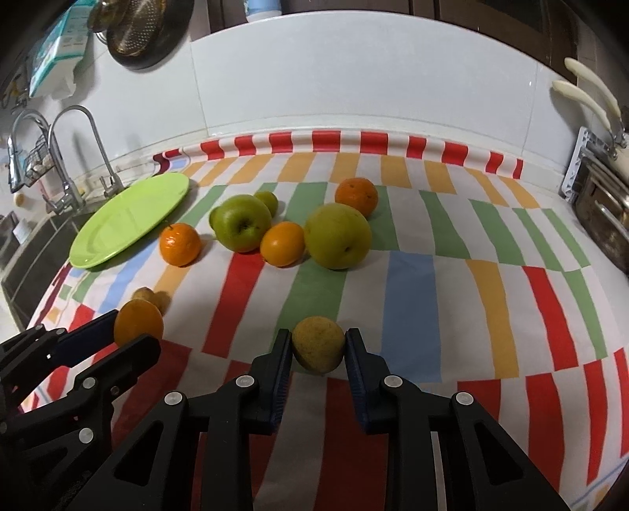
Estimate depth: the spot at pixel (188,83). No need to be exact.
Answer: Roughly 29 cm.
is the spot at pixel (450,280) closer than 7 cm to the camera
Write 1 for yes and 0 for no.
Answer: 0
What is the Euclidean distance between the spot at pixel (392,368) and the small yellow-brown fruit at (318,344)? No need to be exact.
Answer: Roughly 6 cm.
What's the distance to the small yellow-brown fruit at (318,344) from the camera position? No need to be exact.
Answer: Roughly 11 cm.
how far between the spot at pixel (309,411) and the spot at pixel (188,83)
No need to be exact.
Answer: Roughly 51 cm.
